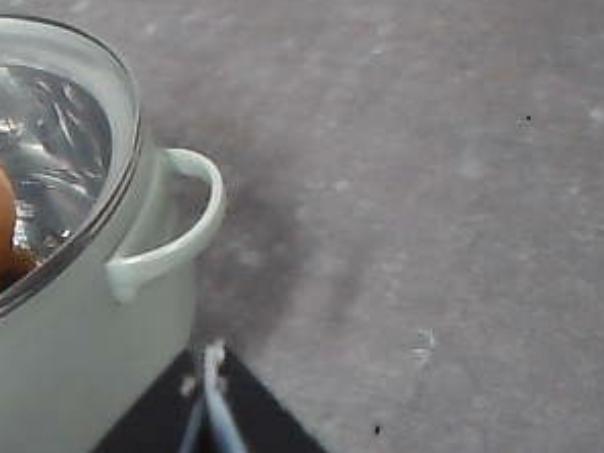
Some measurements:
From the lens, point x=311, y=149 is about 57 centimetres away.
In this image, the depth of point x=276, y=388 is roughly 45 centimetres.
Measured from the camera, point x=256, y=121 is 60 centimetres away.
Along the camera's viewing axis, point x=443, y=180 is 54 centimetres out.
